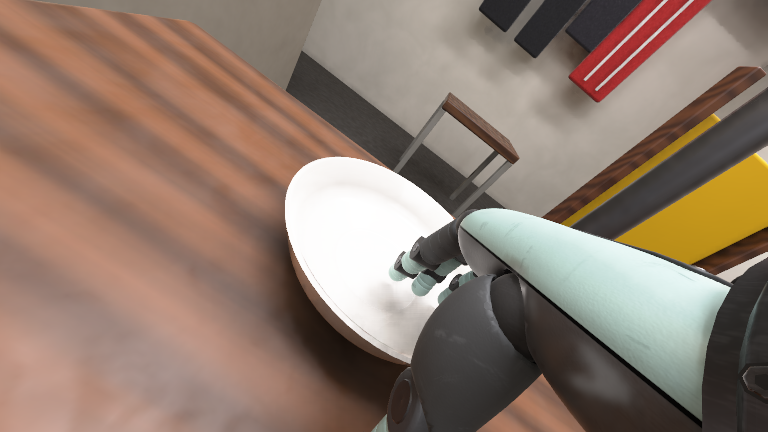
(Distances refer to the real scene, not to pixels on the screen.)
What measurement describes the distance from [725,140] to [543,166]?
10.314 feet

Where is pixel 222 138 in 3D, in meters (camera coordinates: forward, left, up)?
(0.235, 0.137, 0.066)

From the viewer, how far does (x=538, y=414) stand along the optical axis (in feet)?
0.74

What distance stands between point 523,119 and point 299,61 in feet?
7.45

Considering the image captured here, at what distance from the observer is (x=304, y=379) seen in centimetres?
14.5

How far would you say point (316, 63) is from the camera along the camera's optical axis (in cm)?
291.2

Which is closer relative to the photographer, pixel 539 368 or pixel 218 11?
pixel 539 368

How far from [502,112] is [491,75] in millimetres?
369

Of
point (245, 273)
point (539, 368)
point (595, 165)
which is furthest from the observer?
point (595, 165)

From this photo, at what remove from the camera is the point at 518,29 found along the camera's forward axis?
243.0 cm

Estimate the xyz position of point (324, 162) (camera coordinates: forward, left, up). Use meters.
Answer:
(0.214, 0.046, 0.041)

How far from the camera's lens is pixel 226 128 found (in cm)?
24.6

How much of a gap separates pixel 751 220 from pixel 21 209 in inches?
48.12

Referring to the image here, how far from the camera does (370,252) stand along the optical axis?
23.2cm

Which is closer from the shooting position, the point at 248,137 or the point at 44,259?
the point at 44,259

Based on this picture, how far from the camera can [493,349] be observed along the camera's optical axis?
0.07m

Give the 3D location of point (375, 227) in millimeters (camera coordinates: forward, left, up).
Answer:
(256, 8, -11)

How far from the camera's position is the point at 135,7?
77.1cm

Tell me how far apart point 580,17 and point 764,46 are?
1.46 metres

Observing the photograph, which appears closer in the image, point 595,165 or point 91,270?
point 91,270

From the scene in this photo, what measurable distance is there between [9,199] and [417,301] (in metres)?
0.23

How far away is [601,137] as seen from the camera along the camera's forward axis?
8.795 ft

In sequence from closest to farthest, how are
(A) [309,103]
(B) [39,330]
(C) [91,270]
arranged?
(B) [39,330], (C) [91,270], (A) [309,103]
